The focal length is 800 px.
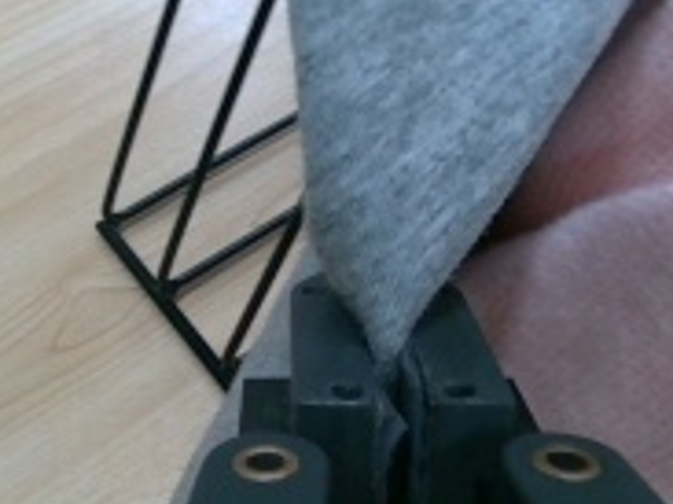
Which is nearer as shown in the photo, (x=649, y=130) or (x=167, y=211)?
(x=649, y=130)

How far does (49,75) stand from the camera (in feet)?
0.90

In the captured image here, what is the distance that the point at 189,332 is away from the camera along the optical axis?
0.22 meters

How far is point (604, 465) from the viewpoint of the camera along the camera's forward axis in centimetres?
7.0

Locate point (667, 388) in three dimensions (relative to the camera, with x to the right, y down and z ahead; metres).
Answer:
(0.038, 0.016, 0.095)

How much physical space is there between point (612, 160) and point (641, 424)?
3.3 centimetres

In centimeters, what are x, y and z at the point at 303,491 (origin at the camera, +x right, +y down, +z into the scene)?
(-0.3, 2.0, 6.6)

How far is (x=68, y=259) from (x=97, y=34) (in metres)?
0.10

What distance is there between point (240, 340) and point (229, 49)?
11.8 cm

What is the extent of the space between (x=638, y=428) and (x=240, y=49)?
0.732 feet

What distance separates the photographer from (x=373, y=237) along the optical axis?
0.09 m

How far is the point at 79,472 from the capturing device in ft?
0.64

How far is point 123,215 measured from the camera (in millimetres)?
239

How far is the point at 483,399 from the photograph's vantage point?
0.253ft

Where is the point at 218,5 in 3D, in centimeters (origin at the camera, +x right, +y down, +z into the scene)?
(-4.4, -9.1, 30.0)

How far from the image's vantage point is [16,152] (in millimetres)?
254

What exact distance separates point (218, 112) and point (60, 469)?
121 mm

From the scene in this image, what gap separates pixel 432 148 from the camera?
8.5cm
